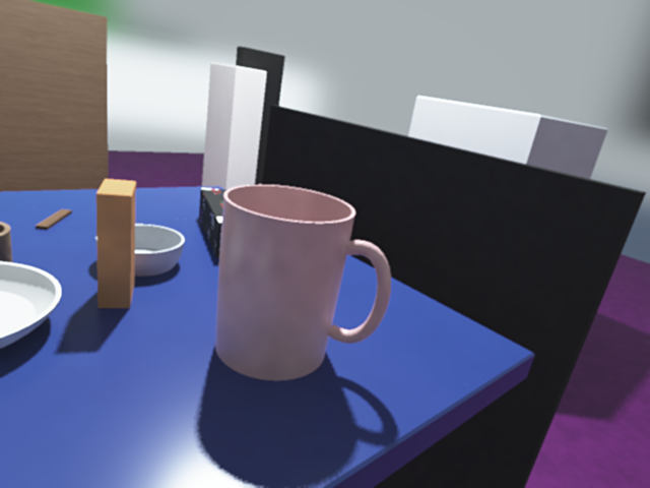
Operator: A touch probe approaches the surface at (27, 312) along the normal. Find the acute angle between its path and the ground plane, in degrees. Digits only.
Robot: 90
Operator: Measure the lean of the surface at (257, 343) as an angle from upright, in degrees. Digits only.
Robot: 2
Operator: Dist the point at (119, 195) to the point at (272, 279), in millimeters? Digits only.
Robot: 149
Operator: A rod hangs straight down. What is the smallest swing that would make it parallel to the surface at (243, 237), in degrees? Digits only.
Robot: 0
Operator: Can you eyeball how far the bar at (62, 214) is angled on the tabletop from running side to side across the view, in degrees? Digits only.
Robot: 83
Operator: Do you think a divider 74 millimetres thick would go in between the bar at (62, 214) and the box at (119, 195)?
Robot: yes
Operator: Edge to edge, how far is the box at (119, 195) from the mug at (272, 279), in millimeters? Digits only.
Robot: 81
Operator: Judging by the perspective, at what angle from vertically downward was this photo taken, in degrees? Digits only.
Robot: 71
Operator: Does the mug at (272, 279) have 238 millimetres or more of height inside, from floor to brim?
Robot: no
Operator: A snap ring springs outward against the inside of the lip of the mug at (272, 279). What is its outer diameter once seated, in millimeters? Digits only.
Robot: 90
